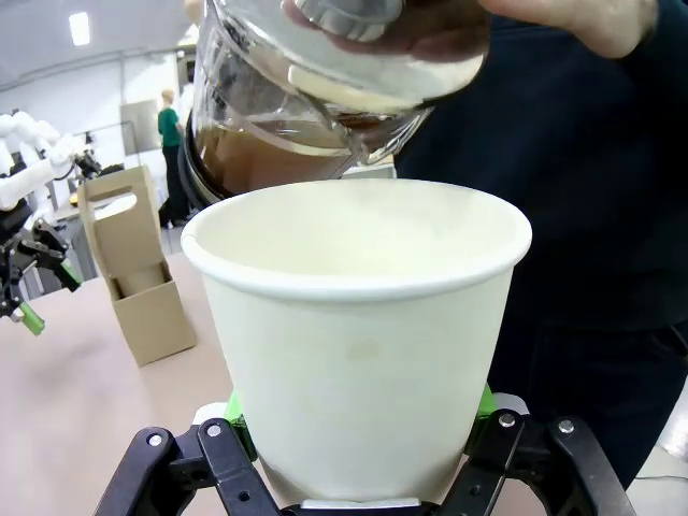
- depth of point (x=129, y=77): 492.5 cm.
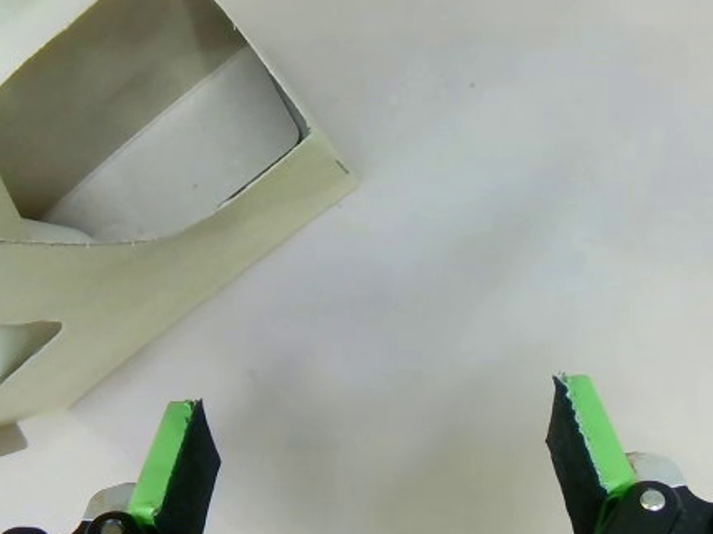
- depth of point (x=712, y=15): 22.3 cm.
